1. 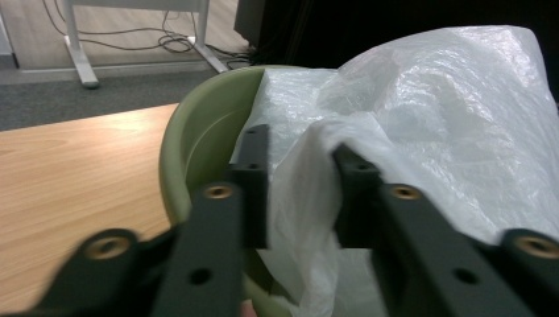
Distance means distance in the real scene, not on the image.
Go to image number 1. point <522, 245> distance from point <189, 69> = 1921 mm.
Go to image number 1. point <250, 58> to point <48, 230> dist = 1966 mm.
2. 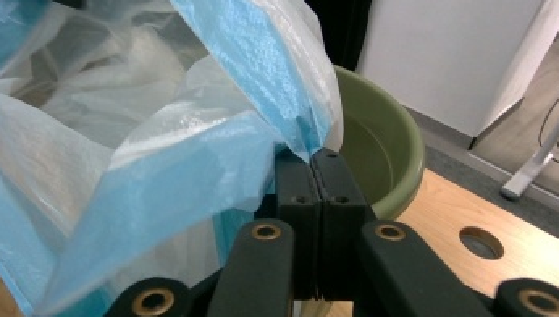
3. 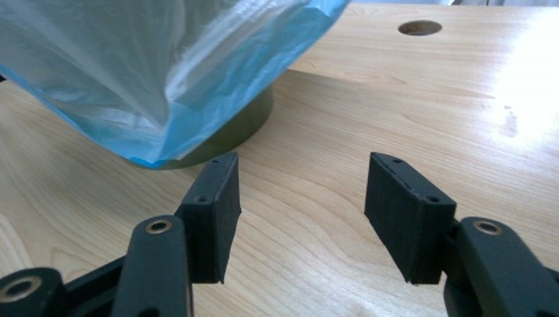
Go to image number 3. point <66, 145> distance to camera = 291 mm.
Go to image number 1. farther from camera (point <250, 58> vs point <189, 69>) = Point <250, 58>.
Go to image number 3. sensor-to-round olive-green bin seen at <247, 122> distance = 238 mm.
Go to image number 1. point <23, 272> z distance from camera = 249 mm.
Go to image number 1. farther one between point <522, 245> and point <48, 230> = Point <48, 230>.
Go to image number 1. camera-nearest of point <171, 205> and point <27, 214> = Point <171, 205>.
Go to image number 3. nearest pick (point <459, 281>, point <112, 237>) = Point <459, 281>.
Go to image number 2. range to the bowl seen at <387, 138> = 248 mm.
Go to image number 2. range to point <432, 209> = 456 mm.
